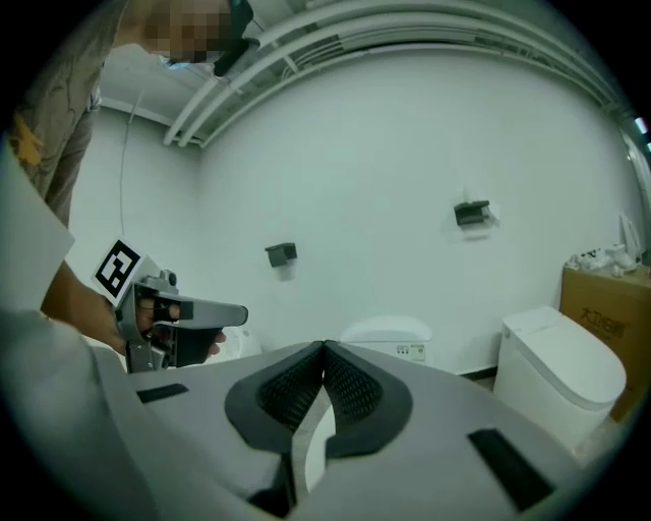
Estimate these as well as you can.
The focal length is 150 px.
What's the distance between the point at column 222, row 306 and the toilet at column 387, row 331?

Estimated: 562 mm.

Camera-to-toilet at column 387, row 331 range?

That's 537 mm.

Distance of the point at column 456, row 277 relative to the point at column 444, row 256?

I get 132 mm.

